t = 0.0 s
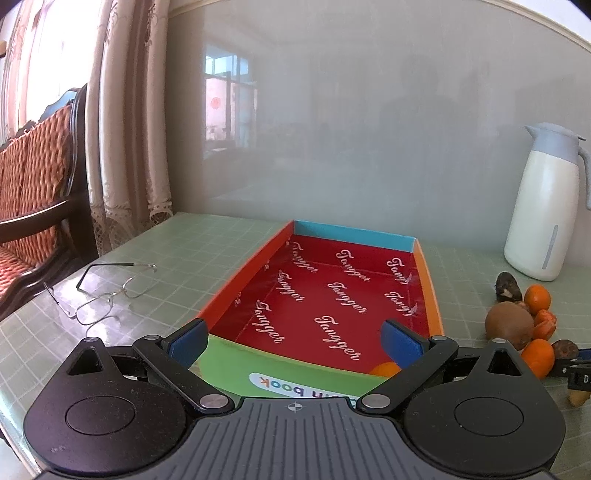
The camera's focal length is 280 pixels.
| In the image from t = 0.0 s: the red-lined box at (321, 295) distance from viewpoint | 32.1cm |
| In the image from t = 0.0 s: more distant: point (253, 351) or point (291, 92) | Point (291, 92) |
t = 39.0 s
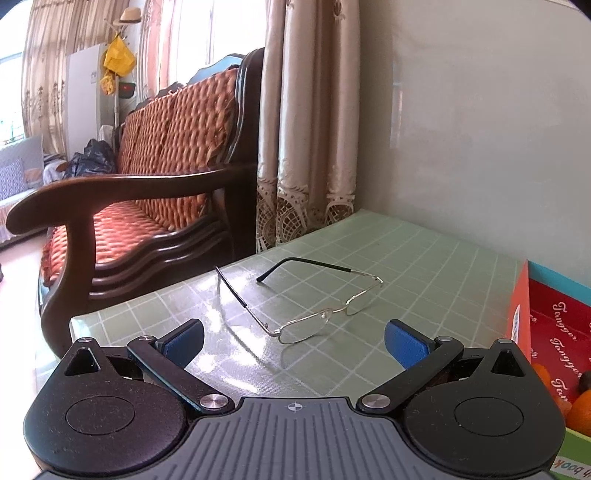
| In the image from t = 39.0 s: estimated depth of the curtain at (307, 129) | 52.6cm |
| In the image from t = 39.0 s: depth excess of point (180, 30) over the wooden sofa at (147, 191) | 69.0cm |
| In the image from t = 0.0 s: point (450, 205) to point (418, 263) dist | 26.8cm |
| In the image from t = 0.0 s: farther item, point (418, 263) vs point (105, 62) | Point (105, 62) |
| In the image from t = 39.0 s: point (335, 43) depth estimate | 45.4cm |
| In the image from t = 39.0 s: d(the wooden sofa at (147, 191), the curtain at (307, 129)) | 34.5cm |
